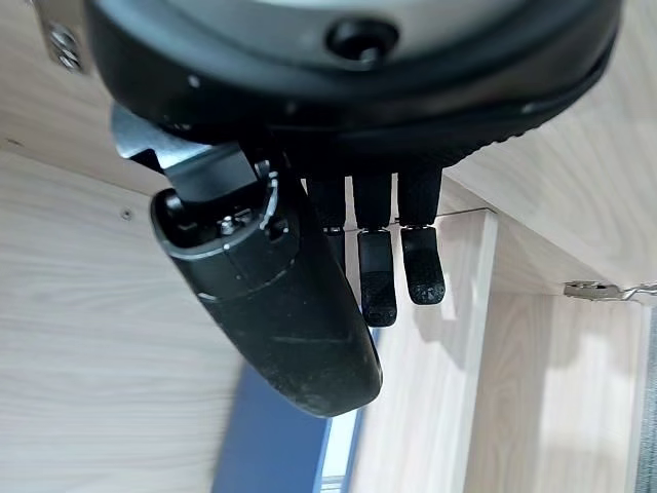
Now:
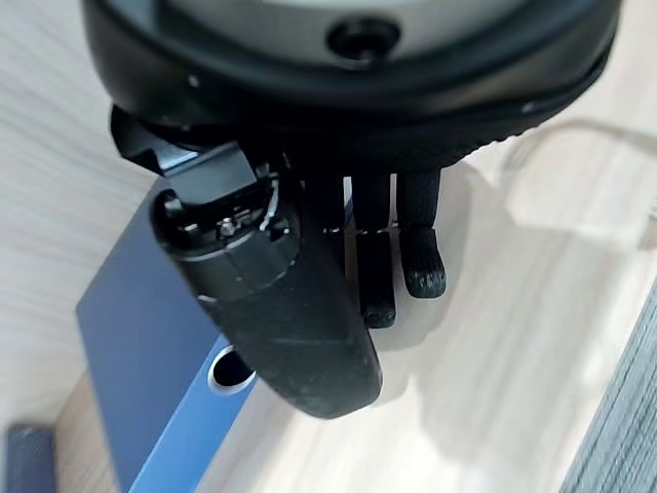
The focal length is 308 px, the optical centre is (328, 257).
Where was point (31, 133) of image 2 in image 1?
[159, 399]
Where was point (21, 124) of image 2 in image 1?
[153, 398]
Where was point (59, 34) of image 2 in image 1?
[159, 341]
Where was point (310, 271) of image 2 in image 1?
on the gripper
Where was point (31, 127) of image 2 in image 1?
[159, 397]
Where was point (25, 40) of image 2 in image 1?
[144, 354]
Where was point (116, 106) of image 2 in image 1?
on the gripper
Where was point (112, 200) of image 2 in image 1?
[209, 413]
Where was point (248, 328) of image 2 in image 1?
on the gripper
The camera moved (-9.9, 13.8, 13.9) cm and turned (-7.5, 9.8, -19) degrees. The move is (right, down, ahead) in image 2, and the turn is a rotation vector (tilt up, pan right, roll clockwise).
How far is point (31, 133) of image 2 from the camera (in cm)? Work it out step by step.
Same point in image 1: (159, 399)
Lens distortion: small
Corrected for the turn = (159, 399) rotated by (7.5, -9.8, 19) degrees = (57, 292)
Parallax in y = 292 − 133 = 159 px
Pixels from centre = 292 − 257 = 35 px
Depth = (focal length × move down − pixels from centre × move ahead) ÷ parallax = (308 × 13.8 − 35 × 13.9) ÷ 159 = (4250.4 − 486.5) ÷ 159 = 3763.9 ÷ 159 = 23.7 cm
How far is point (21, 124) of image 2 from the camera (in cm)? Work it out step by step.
Same point in image 1: (153, 398)
Lens distortion: small
Corrected for the turn = (153, 398) rotated by (7.5, -9.8, 19) degrees = (50, 289)
Parallax in y = 289 − 124 = 165 px
Pixels from centre = 289 − 257 = 32 px
Depth = (focal length × move down − pixels from centre × move ahead) ÷ parallax = (308 × 13.8 − 32 × 13.9) ÷ 165 = (4250.4 − 444.8) ÷ 165 = 3805.6 ÷ 165 = 23.1 cm
